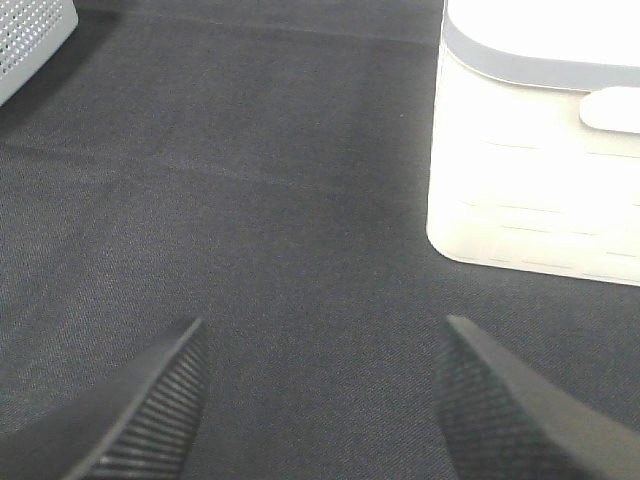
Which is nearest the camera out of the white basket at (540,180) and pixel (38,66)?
white basket at (540,180)
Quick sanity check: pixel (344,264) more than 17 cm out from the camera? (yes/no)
Yes
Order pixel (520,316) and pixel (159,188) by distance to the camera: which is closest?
pixel (520,316)
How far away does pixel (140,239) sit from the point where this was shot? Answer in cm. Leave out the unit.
45.2
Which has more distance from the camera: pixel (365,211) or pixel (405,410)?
pixel (365,211)
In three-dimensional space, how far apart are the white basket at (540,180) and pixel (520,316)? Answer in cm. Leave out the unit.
11.9
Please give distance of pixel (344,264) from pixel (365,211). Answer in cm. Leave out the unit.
6.5
